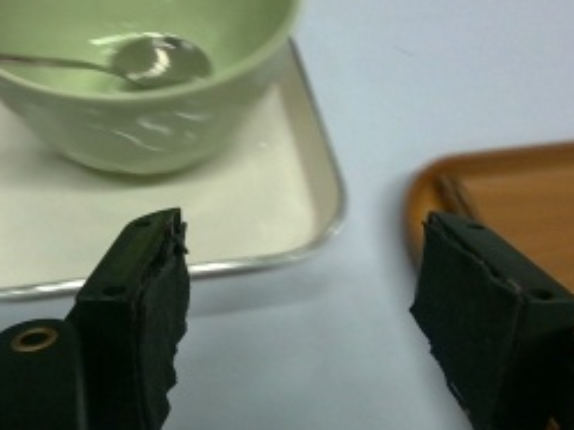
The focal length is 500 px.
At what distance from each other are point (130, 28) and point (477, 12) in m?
0.200

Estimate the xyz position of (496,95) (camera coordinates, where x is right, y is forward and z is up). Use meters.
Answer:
(0.105, 0.263, 0.060)

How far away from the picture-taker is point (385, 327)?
18.1 cm

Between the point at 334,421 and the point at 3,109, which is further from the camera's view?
the point at 3,109

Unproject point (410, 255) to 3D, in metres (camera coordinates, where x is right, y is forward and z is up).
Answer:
(0.048, 0.200, -0.016)

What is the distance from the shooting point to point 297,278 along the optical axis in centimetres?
18.9

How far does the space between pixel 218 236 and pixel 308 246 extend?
0.037 m

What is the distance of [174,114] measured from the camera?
0.151 meters

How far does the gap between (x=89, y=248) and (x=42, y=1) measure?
106mm

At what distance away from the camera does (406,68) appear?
26.8 centimetres

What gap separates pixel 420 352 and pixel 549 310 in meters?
0.110

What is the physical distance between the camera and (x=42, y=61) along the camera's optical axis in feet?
0.615

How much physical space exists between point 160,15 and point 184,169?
78mm

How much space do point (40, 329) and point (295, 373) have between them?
11.1cm

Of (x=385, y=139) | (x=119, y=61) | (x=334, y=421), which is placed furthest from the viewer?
(x=385, y=139)

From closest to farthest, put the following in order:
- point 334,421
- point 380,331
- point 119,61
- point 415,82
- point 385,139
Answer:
point 334,421 → point 380,331 → point 119,61 → point 385,139 → point 415,82

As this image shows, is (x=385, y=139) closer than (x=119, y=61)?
No

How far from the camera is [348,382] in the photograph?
6.61 inches

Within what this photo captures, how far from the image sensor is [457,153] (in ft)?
0.701

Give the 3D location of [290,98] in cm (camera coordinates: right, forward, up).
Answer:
(0.1, 23.3, 5.3)

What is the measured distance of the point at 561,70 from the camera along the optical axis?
28.0cm

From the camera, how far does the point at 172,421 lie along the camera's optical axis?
0.154 metres

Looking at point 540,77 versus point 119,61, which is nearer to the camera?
point 119,61
